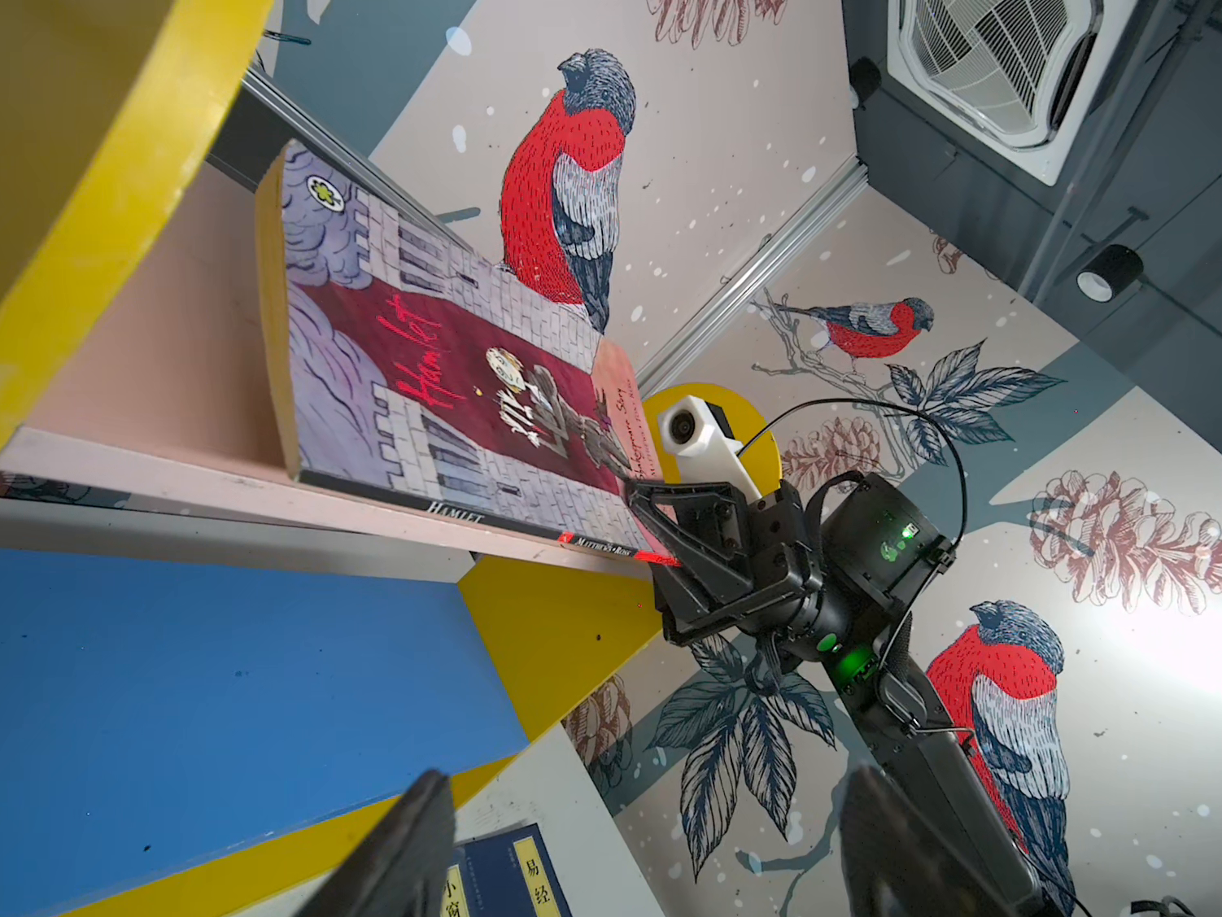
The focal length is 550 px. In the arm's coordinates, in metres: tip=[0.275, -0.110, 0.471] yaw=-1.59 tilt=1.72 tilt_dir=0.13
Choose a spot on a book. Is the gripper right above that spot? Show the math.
Book: at (456, 395)
Going straight down, the gripper lands: below the image
Gap right in the image ≈ -0.082 m
Gap up in the image ≈ 0.124 m
Image right, in the arm's axes = (cos(yaw), sin(yaw)) = (cos(-1.59), sin(-1.59)) = (-0.019, -1.000)
Image up, in the arm's axes = (-sin(yaw), cos(yaw)) = (1.000, -0.019)
Move = gap right × image right + gap up × image up = -0.082 × (-0.019, -1.000) + 0.124 × (1.000, -0.019) = (0.126, 0.080) m
Goal = tip + move = (0.275, -0.110) + (0.126, 0.080) = (0.401, -0.030) m
Distance to move = √(0.126² + 0.080²) = 0.149 m
Lined up (within 0.02 m)? 0.149 ≥ 0.02, so no
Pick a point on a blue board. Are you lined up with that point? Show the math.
Blue board: at (120, 717)
Going straight down, the gripper lands: below the image
Gap right in the image ≈ -0.119 m
Gap up in the image ≈ 0.203 m
Image right, in the arm's axes = (cos(yaw), sin(yaw)) = (cos(-1.59), sin(-1.59)) = (-0.019, -1.000)
Image up, in the arm's axes = (-sin(yaw), cos(yaw)) = (1.000, -0.019)
Move = gap right × image right + gap up × image up = -0.119 × (-0.019, -1.000) + 0.203 × (1.000, -0.019) = (0.205, 0.115) m
Goal = tip + move = (0.275, -0.110) + (0.205, 0.115) = (0.480, 0.005) m
Distance to move = √(0.205² + 0.115²) = 0.235 m
Lined up (within 0.02 m)? 0.235 ≥ 0.02, so no
